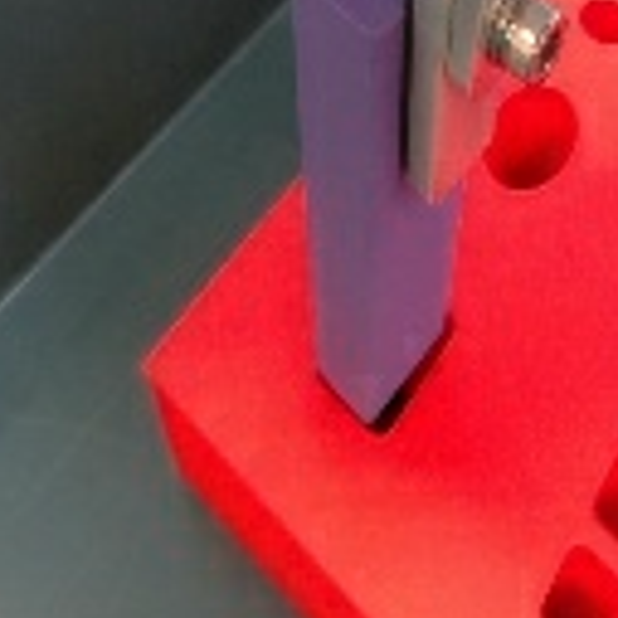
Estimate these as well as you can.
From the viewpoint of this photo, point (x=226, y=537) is 24.0 centimetres away.
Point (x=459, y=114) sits 12.9 centimetres from the camera.
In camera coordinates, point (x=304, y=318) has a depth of 21.3 centimetres.
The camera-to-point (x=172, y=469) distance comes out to 25.0 centimetres.
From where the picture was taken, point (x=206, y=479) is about 22.6 centimetres away.
